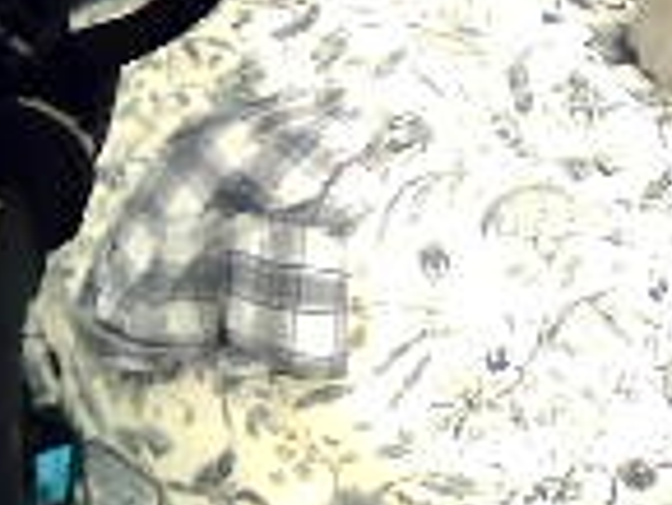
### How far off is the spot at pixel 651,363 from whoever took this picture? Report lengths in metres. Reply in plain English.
Along the camera's viewing axis, the spot at pixel 651,363 is 0.259 m out.

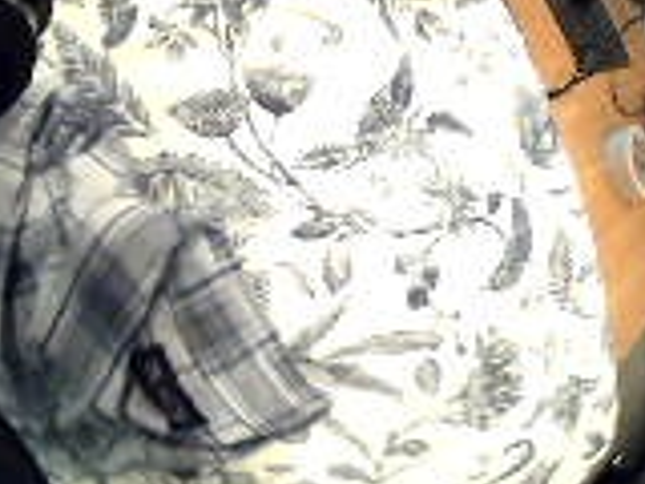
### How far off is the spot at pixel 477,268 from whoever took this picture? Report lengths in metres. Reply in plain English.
Along the camera's viewing axis, the spot at pixel 477,268 is 0.232 m out.

